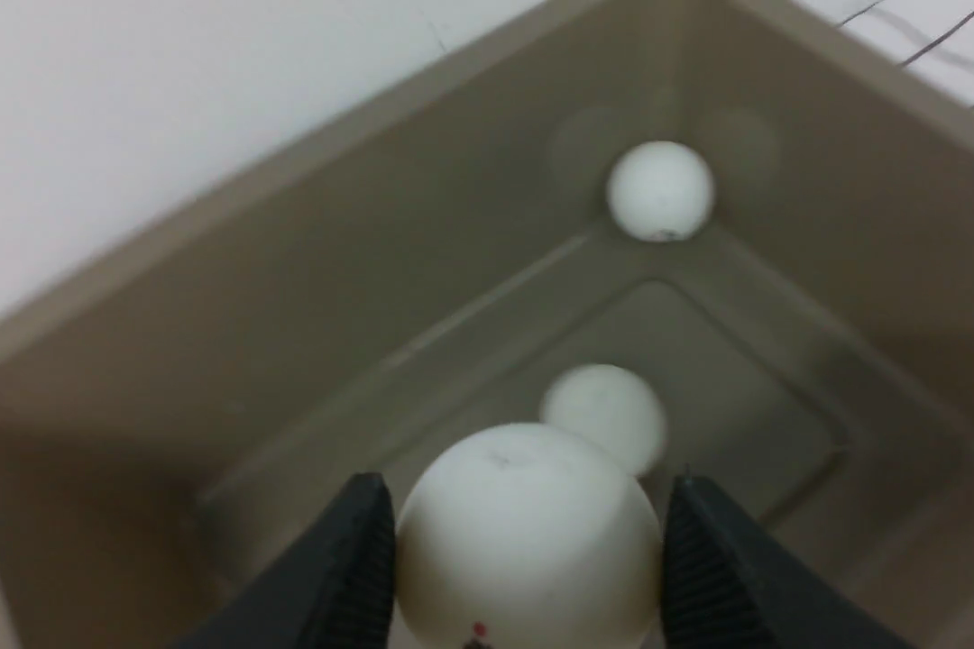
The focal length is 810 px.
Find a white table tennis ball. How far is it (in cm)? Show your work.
Location: (660, 186)
Opposite edges: (607, 191), (714, 191)
Apparent size = 714 − 607 = 107 px
Actual size ≈ 4.0 cm
Distance from the camera = focal length × actual size ÷ apparent size = 810 × 4.0 ÷ 107 = 30.3 cm
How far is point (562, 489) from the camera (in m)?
0.112
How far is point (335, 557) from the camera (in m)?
0.090
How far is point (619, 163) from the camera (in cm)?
31.3
